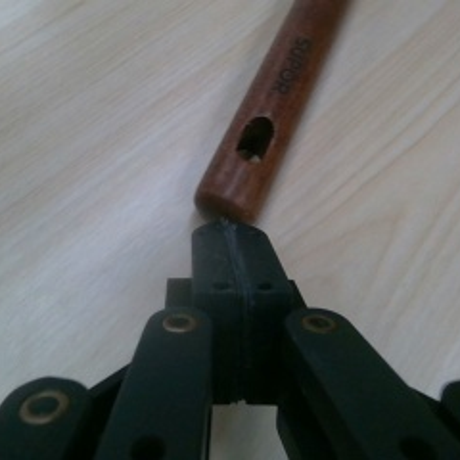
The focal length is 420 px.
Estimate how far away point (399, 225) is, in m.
0.12
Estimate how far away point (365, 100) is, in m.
0.14
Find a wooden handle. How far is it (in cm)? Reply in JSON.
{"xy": [240, 173], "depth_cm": 11.5}
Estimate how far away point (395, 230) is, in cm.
12.4
